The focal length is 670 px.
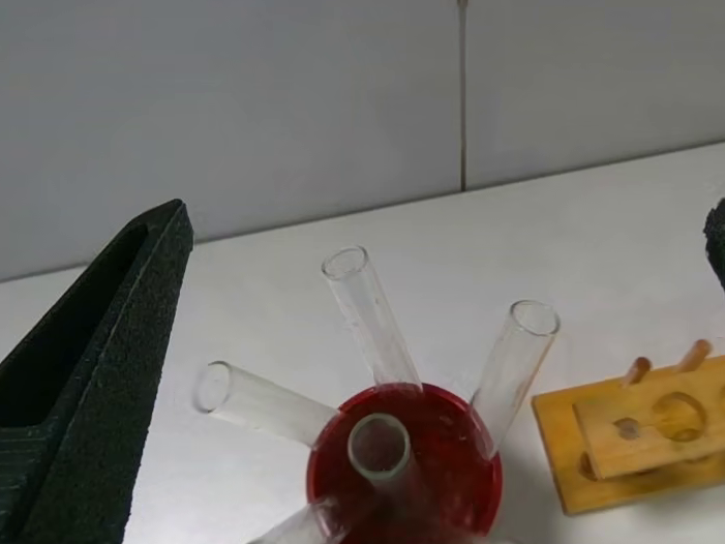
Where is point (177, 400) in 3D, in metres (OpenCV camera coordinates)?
(-0.112, 0.078, 0.417)

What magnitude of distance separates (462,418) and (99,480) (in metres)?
0.233

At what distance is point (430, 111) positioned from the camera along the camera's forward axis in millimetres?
393

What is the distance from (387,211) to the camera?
463 mm

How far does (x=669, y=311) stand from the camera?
395 mm

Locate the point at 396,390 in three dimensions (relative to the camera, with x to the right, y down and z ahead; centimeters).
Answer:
(1.6, 5.5, 31.1)

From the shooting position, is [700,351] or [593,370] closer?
[700,351]

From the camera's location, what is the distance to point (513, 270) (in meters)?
0.426

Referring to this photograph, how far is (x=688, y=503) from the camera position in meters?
0.343

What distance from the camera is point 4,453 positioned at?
7.5 centimetres

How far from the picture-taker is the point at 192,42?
33.2cm

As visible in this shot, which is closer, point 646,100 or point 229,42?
point 229,42

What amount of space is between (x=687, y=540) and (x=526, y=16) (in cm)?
28.3

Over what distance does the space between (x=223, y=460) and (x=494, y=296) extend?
189mm

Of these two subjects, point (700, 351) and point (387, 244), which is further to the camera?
point (387, 244)

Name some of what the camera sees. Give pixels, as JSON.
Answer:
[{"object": "red cup", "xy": [403, 481]}]

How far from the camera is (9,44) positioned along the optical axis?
32.2 centimetres

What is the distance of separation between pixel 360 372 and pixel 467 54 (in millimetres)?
195
